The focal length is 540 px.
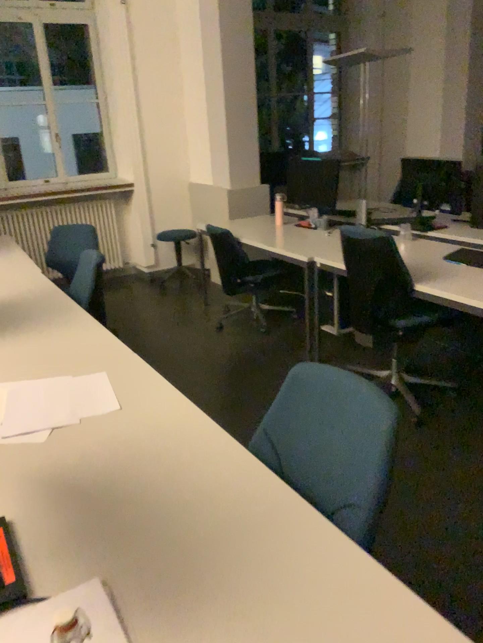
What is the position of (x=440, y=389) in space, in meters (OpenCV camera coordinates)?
(1.13, 0.42, 3.04)

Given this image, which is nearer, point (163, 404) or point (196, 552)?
point (196, 552)

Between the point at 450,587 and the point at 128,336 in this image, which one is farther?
the point at 128,336

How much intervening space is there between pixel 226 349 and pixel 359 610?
9.71 feet

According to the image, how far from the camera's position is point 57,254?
430cm

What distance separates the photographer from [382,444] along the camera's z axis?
3.56 ft

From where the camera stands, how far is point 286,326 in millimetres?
4219

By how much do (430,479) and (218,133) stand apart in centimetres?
361

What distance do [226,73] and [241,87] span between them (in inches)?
9.1

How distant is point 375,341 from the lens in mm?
2963

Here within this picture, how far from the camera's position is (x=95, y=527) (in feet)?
3.67

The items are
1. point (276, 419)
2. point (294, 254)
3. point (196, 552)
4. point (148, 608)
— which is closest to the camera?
point (148, 608)

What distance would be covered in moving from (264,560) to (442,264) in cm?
232

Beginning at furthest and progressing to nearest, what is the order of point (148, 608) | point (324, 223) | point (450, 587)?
point (324, 223) > point (450, 587) > point (148, 608)

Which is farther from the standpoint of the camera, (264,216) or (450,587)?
(264,216)

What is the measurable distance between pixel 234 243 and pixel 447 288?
2.01 m

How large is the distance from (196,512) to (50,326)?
4.71 feet

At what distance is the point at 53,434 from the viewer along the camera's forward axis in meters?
1.48

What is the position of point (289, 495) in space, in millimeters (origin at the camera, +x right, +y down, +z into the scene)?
(108, 399, 1188)

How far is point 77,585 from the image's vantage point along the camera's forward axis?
96cm

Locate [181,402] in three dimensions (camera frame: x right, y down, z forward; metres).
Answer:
(-0.18, 0.26, 1.61)

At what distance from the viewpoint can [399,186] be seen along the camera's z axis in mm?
3979

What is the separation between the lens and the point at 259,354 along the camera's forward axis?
372cm
